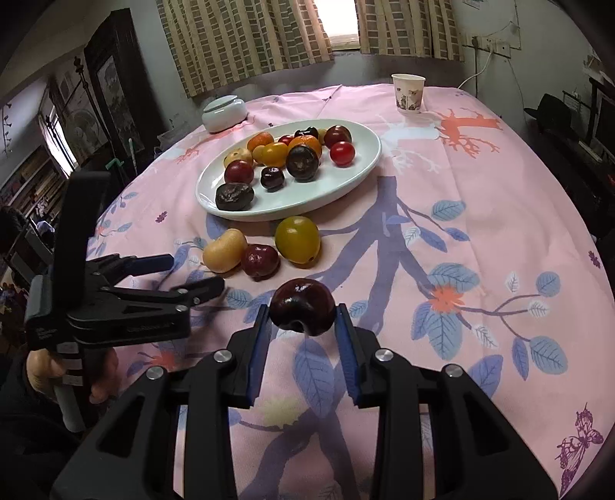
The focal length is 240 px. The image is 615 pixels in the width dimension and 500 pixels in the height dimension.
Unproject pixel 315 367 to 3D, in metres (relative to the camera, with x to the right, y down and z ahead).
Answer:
(0.007, 0.078, 0.144)

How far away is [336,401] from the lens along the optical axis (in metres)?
0.125

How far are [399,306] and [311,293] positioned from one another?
0.083 m

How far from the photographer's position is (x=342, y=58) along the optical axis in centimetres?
86.5

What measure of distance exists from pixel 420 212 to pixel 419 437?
0.213m

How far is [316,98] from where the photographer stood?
573 mm

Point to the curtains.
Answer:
(246, 39)

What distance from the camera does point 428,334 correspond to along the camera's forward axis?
13.6 centimetres

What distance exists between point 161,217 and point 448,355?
410mm

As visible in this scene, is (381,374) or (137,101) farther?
(137,101)

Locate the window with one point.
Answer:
(338,19)

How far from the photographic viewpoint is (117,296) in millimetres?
112

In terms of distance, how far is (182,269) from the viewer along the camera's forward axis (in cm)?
23.4

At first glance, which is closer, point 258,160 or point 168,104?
point 258,160

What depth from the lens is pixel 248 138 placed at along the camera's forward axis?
0.374m

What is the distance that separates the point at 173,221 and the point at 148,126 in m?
1.622

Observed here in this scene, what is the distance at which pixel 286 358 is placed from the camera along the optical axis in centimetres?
15.3

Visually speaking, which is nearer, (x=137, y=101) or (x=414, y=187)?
(x=414, y=187)

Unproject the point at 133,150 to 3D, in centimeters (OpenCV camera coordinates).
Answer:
(-132.4, -78.1, 135.7)
